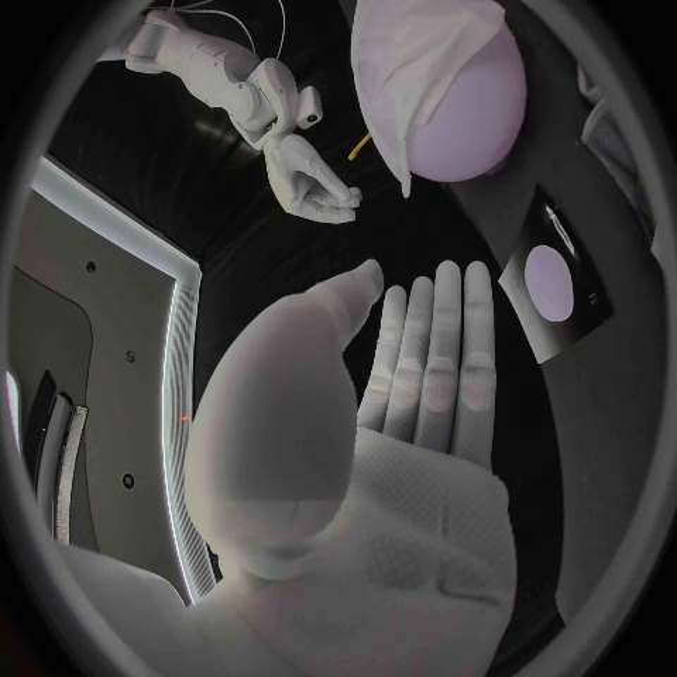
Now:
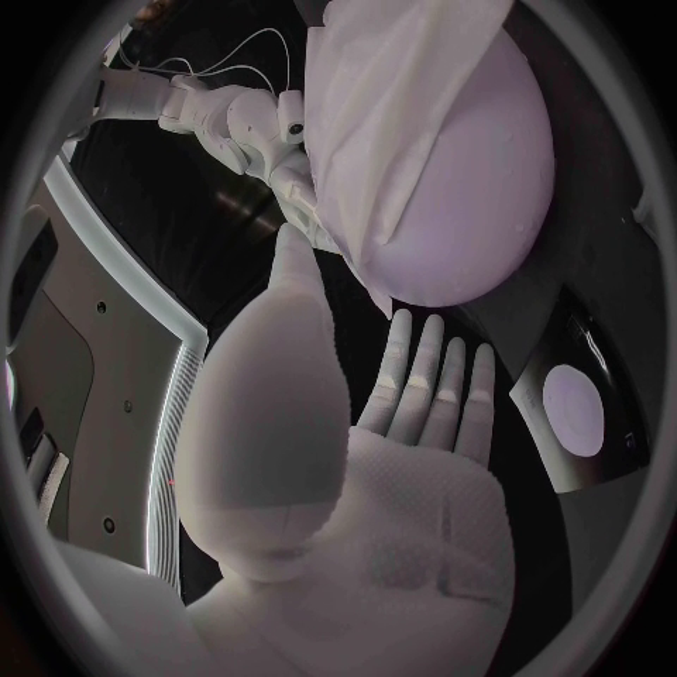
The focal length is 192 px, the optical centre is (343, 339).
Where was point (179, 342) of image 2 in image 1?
[173, 280]
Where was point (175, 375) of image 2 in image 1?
[172, 316]
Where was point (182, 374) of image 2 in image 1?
[179, 313]
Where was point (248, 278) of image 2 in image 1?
[237, 204]
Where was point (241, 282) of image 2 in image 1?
[230, 210]
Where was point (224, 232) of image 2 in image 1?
[209, 161]
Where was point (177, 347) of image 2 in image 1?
[170, 287]
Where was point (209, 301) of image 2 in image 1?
[198, 234]
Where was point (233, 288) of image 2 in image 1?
[221, 217]
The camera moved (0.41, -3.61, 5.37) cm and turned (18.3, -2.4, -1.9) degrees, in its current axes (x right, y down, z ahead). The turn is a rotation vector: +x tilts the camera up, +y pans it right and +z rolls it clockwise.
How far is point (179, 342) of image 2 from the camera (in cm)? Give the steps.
Match in image 1: (173, 280)
Lens distortion: too large to triangulate
Estimated depth ≈ 107.0 cm
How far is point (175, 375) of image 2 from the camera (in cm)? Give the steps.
Match in image 1: (172, 316)
Lens distortion: too large to triangulate
Estimated depth ≈ 98.7 cm
